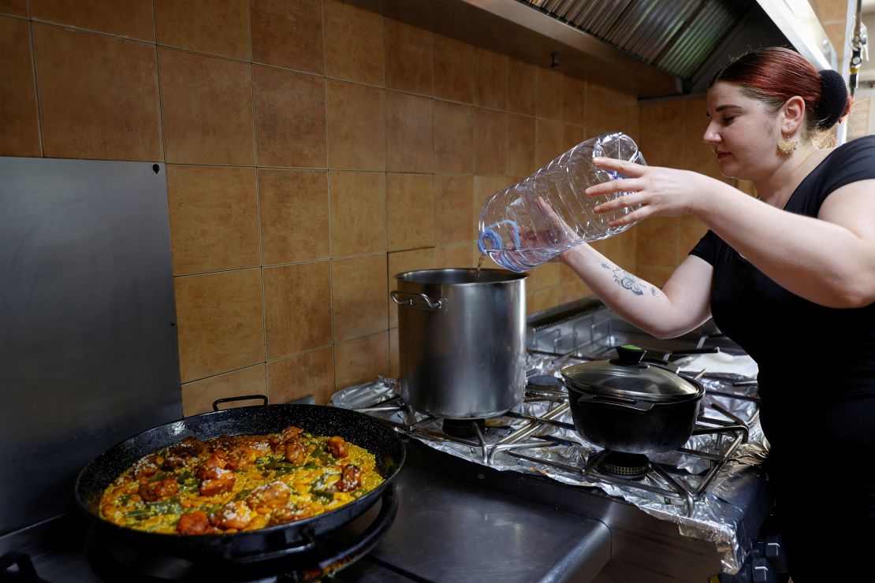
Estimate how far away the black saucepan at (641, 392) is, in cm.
106.5
